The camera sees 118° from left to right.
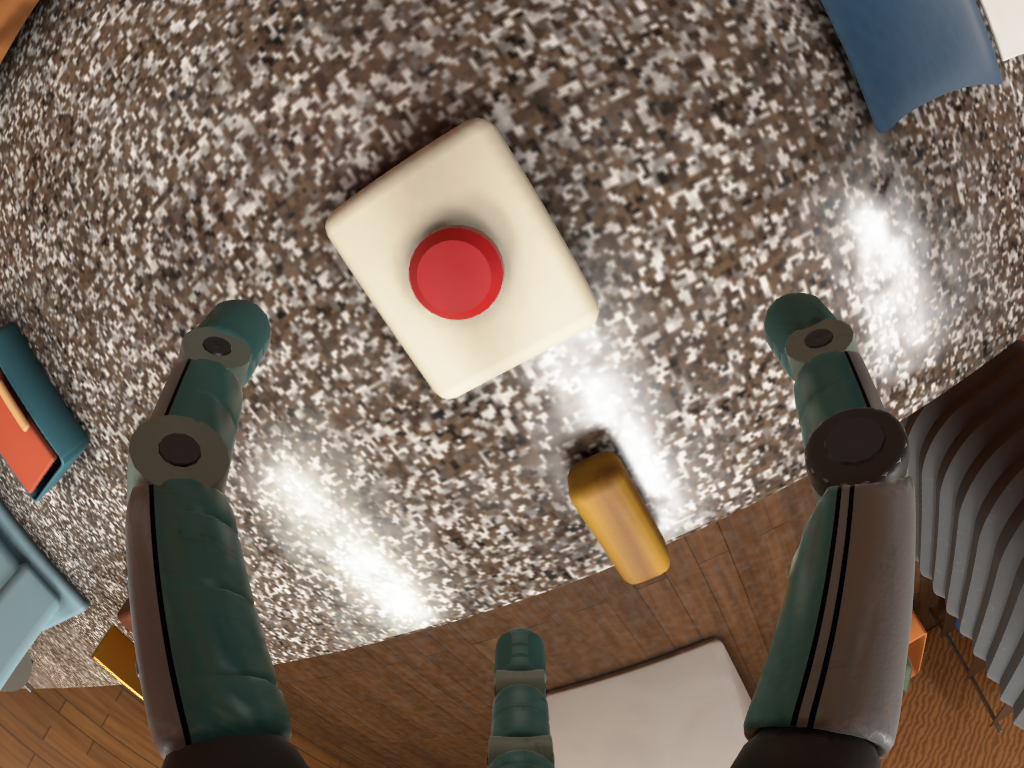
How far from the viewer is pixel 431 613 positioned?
386 mm

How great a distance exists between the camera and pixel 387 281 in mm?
236

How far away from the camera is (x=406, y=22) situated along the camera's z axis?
20.5 cm

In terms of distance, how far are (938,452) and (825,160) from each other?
522 millimetres

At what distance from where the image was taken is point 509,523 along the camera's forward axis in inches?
13.26

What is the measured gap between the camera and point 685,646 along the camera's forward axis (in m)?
1.818

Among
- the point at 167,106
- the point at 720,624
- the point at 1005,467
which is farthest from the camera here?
the point at 720,624

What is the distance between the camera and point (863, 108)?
0.675 feet

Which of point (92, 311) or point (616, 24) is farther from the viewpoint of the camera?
point (92, 311)

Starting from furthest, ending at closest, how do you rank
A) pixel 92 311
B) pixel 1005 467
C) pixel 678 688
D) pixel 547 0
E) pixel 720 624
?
pixel 720 624 > pixel 678 688 > pixel 1005 467 > pixel 92 311 > pixel 547 0

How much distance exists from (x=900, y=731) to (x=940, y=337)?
109.81 inches

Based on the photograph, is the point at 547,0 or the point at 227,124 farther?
the point at 227,124

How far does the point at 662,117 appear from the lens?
0.729ft

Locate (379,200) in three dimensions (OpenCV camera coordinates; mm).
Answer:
(-63, -87, 219)

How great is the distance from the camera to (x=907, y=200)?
225mm

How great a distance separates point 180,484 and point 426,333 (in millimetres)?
191

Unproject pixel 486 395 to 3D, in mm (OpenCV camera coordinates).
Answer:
(-15, 7, 295)

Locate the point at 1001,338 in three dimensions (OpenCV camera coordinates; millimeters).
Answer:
(388, -36, 256)

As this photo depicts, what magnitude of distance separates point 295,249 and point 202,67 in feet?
0.435

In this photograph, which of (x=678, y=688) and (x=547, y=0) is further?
(x=678, y=688)

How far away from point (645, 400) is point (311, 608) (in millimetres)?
343

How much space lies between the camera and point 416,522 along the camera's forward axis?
341mm

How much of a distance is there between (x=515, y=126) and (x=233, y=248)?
17.9 centimetres
